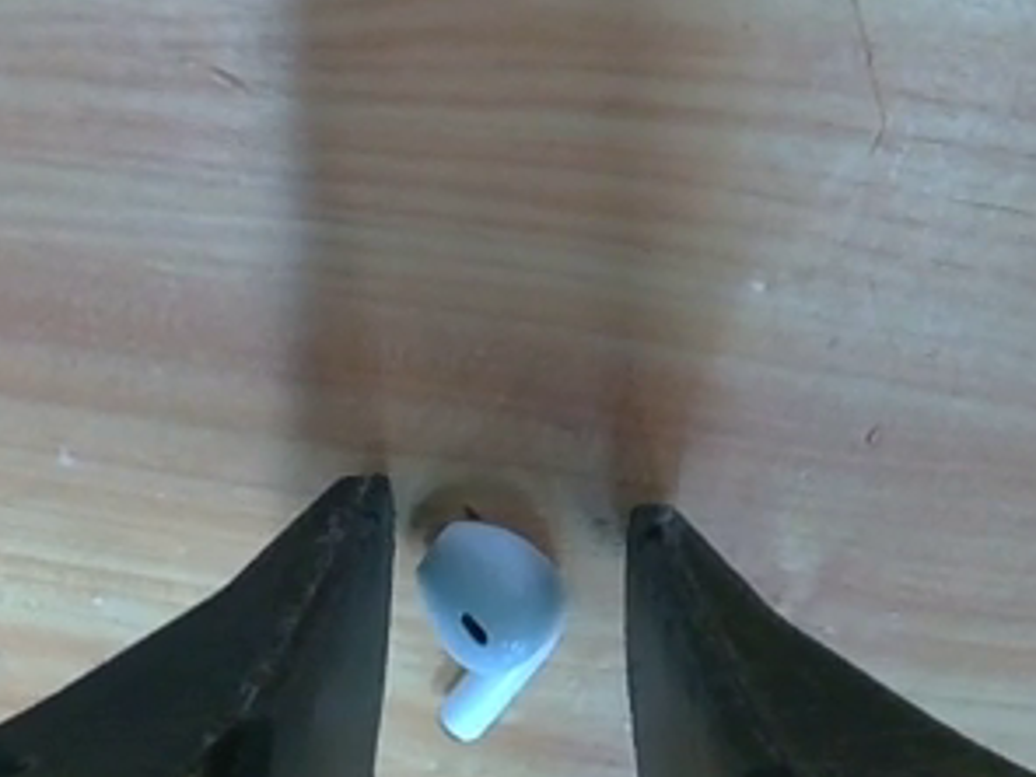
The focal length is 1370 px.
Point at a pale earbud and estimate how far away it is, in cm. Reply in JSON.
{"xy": [488, 586], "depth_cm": 14.7}
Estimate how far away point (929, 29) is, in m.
0.118
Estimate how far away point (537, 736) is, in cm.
17.1
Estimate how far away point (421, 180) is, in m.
0.129
